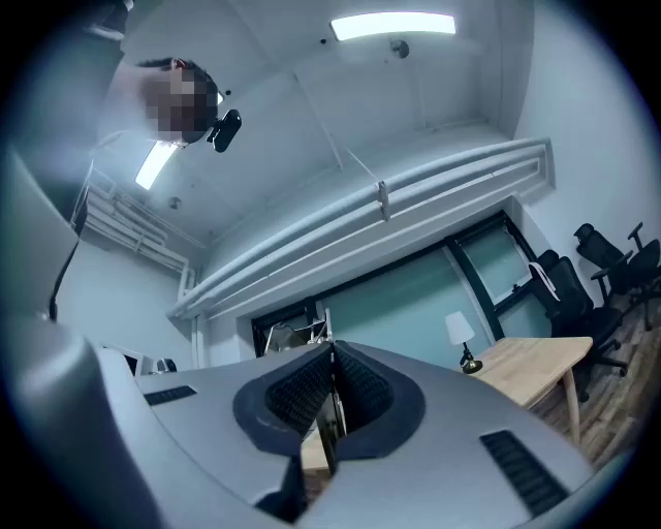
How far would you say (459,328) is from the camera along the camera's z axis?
74.2cm

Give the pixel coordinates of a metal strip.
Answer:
[333, 418]

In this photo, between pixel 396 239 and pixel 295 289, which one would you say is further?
pixel 295 289

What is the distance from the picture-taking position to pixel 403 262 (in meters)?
1.555

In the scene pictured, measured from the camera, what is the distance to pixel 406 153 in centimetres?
156.5

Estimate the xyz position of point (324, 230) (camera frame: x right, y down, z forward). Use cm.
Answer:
(-6.7, -27.8, 121.8)

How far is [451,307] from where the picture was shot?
1272 millimetres

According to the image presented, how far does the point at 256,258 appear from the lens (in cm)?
119.0

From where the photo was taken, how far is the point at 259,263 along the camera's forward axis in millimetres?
1350

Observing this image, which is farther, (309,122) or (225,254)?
(225,254)

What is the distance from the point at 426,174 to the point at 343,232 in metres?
0.767

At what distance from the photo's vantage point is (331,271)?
58.00 inches

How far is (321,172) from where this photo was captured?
1.922 m

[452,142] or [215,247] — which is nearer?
[452,142]

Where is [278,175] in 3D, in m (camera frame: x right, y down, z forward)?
(-0.721, -1.191, 1.818)

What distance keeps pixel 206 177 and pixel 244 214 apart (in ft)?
2.509

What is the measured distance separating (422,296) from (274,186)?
2252 mm

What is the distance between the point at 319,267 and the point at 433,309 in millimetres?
1197
